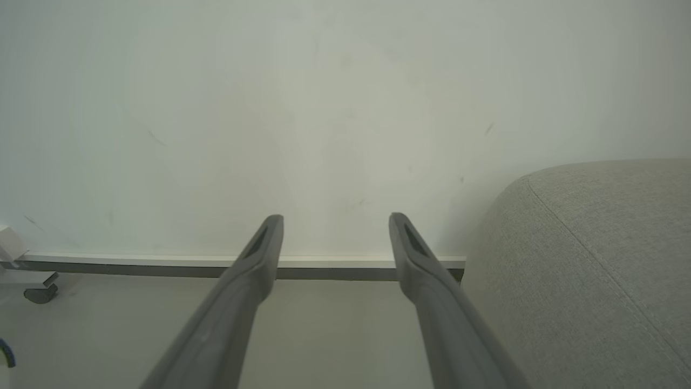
### how far away is the baseboard at pixel <135, 261> from the spot at <244, 179>
I need it in cm.
Roughly 40.3 centimeters in a straight line.

### Does the baseboard at pixel <135, 261> appear closer to the camera than the seat at pixel <594, 259> in this picture? Answer yes or no.
no

### Where along the depth axis is the spot at <137, 97>, counting from the camera in cm?
43.0 centimeters from the camera.

### Depth to the spot at <244, 179>, please. I need it in cm.
49.2 centimeters, roughly.

